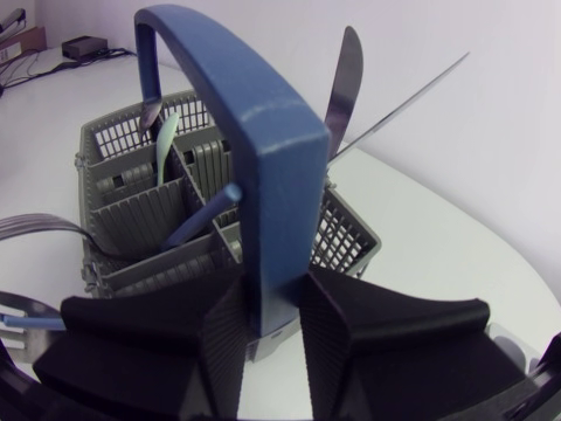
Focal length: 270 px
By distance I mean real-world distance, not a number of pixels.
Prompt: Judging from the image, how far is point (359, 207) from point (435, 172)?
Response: about 20.4 centimetres

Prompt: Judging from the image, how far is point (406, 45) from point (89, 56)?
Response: about 91.4 centimetres

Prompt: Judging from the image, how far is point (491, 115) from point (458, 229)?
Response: about 20.5 centimetres

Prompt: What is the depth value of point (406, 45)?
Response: about 33.6 centimetres

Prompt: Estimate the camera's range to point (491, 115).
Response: about 31.8 centimetres

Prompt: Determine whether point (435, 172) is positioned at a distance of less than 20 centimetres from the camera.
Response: no

